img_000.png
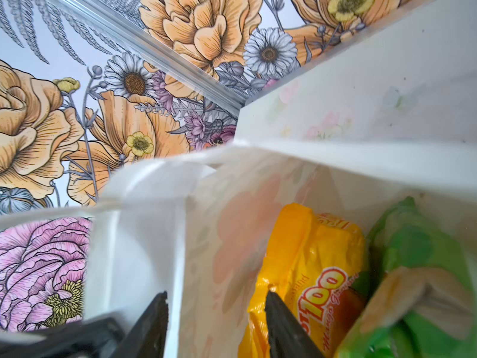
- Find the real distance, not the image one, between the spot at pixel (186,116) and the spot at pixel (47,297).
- ~519 mm
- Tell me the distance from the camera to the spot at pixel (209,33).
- ~468 mm
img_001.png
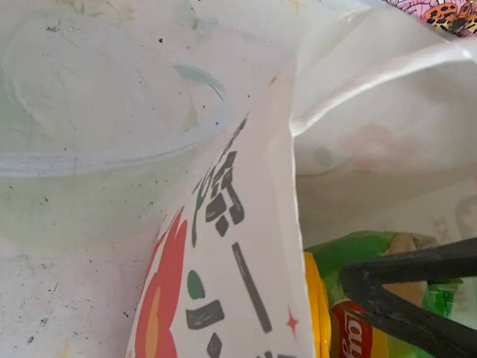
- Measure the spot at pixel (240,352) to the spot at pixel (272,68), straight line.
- ~387 mm
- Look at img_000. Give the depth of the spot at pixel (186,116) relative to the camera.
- ~581 mm
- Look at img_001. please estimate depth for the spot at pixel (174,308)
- ~163 mm
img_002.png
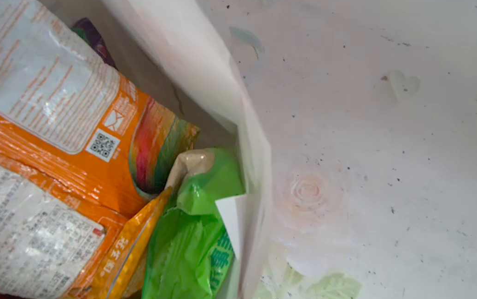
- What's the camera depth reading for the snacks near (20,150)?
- ~127 mm
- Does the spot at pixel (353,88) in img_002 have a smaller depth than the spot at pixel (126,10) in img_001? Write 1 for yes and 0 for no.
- 1
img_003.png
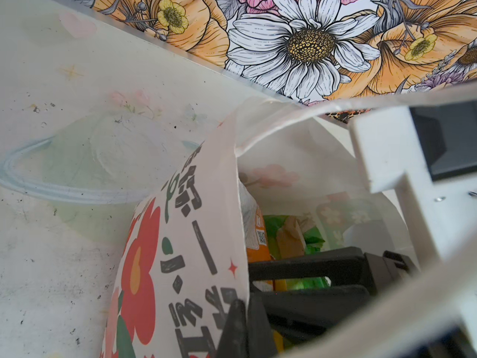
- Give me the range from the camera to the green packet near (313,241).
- ~238 mm
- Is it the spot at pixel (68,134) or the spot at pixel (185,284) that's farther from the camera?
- the spot at pixel (68,134)
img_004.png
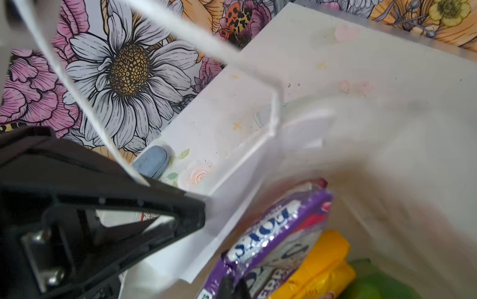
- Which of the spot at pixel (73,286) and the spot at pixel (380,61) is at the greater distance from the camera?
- the spot at pixel (380,61)
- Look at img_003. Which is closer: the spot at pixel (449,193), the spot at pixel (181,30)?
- the spot at pixel (449,193)
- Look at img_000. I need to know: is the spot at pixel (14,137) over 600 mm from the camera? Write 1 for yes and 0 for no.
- 0
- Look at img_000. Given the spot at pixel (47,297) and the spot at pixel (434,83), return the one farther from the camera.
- the spot at pixel (47,297)
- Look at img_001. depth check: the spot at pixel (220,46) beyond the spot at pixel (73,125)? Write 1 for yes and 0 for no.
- 1
